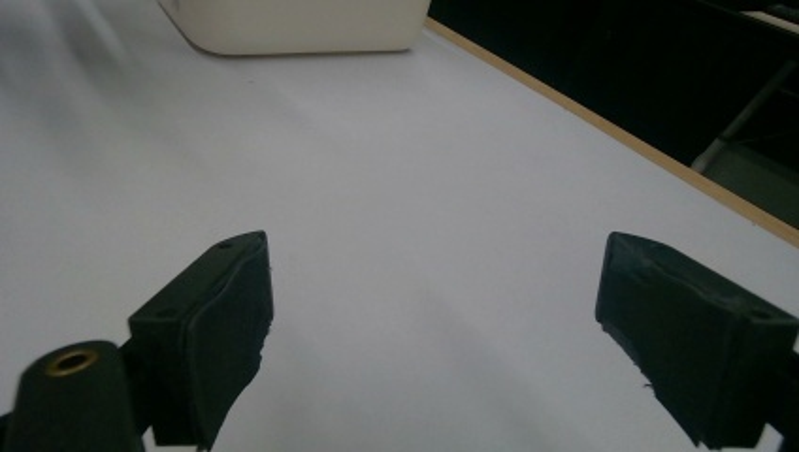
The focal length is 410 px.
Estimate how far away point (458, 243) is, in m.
0.239
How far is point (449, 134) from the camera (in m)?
0.337
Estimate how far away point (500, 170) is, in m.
0.313
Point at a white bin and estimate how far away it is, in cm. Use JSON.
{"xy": [230, 27], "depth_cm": 32.7}
